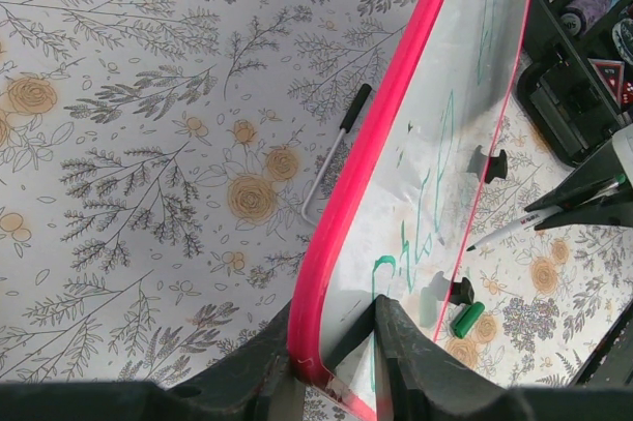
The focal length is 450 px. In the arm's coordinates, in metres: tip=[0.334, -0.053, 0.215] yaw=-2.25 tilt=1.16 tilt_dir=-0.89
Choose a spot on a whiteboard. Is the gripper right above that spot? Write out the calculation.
Whiteboard: pixel (387, 242)
Going straight down, the gripper lands at: (345, 309)
Offset right in the picture ~ 0.005 m
Offset up in the picture ~ 0.019 m
Picture right, in the arm's axes = (cos(yaw), sin(yaw)) = (cos(-2.25), sin(-2.25)) = (-0.628, -0.778)
Picture up, in the arm's axes = (-sin(yaw), cos(yaw)) = (0.778, -0.628)
Move = offset right * picture right + offset up * picture up = 0.005 * (-0.628, -0.778) + 0.019 * (0.778, -0.628) = (0.012, -0.016) m
Target = tip + move = (0.334, -0.053) + (0.012, -0.016) = (0.346, -0.069) m
Length of the move = sqrt(0.012**2 + (-0.016)**2) = 0.02000 m
Lined up (within 0.02 m)? 0.02000 >= 0.02, so no
